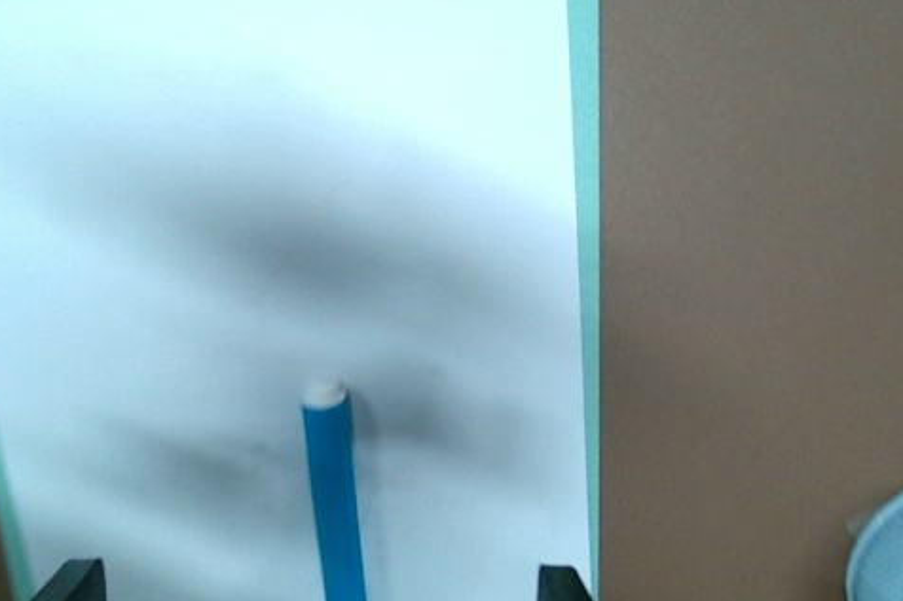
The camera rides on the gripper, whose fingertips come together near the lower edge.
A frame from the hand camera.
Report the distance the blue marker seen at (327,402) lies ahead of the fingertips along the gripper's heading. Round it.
9 cm from the fingertips.

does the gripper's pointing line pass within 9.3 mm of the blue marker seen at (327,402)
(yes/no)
No.

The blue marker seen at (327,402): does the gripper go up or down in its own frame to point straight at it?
Shift up.

